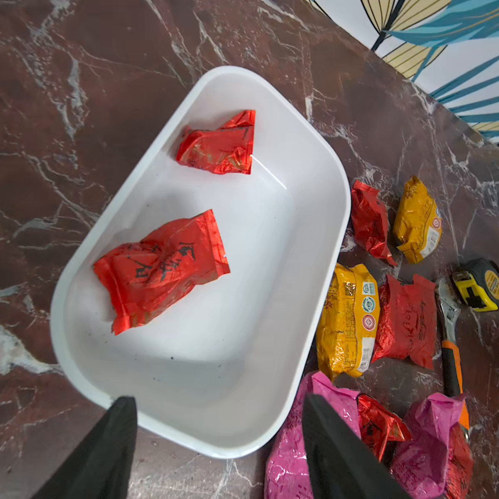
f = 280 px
How far away is the white storage box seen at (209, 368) from the hand's fingertips? Reply in plain English. Estimated at 14.7 cm.
How big is the gap between the gripper tips and the small red tea bag seen at (218, 151)? Reply in plain English. It's 19.5 cm.
